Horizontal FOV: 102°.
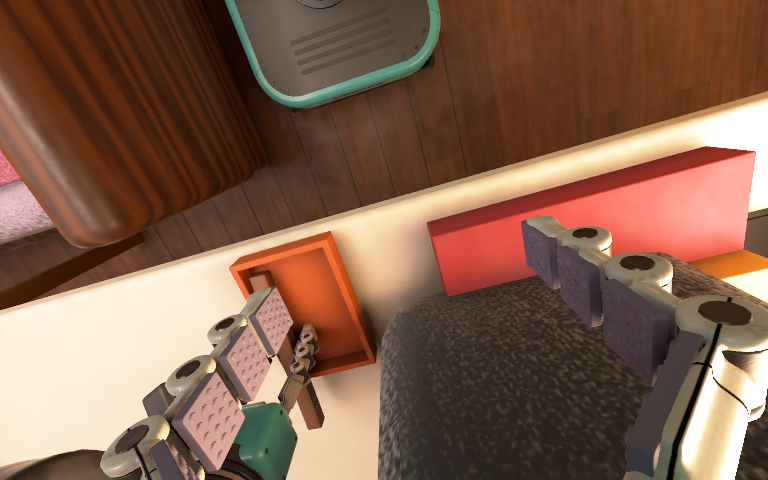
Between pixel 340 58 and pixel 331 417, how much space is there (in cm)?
76.4

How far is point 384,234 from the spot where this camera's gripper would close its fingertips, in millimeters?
222

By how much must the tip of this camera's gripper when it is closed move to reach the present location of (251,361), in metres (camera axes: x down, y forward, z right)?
(0.030, -0.029, -0.058)

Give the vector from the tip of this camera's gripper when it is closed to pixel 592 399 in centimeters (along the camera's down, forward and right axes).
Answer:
(8.2, 4.5, 12.2)

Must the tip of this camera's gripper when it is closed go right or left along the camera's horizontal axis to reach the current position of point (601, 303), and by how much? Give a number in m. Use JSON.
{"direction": "right", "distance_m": 0.062}

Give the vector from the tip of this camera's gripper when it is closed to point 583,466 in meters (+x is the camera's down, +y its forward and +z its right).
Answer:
(0.103, 0.016, 0.098)

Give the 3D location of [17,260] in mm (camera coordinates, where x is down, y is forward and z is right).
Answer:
(81, 1245, -1456)

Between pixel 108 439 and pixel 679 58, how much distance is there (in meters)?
1.67

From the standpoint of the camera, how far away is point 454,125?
1036mm

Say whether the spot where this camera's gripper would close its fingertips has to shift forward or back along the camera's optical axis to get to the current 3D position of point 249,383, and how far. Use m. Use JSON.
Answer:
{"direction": "back", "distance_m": 0.034}

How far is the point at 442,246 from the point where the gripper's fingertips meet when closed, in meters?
0.18

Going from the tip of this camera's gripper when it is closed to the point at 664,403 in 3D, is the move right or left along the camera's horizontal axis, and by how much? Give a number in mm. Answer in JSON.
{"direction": "right", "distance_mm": 42}

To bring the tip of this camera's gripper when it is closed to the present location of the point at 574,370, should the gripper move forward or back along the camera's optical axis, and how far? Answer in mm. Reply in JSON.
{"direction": "forward", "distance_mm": 66}

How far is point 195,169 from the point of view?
61.4cm

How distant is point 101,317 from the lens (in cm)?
41.9

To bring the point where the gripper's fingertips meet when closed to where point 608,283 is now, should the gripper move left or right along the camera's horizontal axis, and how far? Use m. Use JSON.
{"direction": "right", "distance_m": 0.054}

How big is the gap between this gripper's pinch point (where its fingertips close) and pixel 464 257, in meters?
0.19

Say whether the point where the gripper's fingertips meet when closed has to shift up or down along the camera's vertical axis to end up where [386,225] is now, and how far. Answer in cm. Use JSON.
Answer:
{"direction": "up", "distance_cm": 3.3}

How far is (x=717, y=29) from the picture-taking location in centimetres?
92.7

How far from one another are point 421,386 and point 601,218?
236 millimetres
